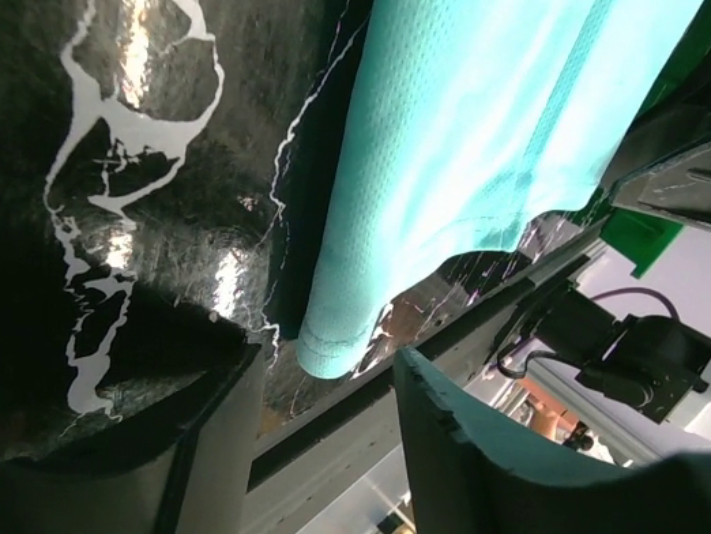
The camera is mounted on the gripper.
From where this photo was taken, how far away is the spot at (183, 127)? Give it in centimeters. Use a full sentence. The camera sees the spot at (183, 127) at a depth of 8.5 cm.
Would the spot at (90, 23) be farther from the viewpoint than the spot at (639, 447)? (Y/N) N
Please tell me the depth of the spot at (51, 348) as seen from the camera. Give it in centimeters. Use a full sentence. From the lens, the spot at (51, 348) is about 9.1 cm away.
Could you estimate how far the spot at (82, 290) is from the camera? Give it in centimeters. Use a full sentence. Measured from the camera, the spot at (82, 290) is 8.9 cm away.
Quick one: depth of the spot at (343, 496)? Give it in centimeters. Use a full sentence. The camera sees the spot at (343, 496) at a depth of 39.8 cm.
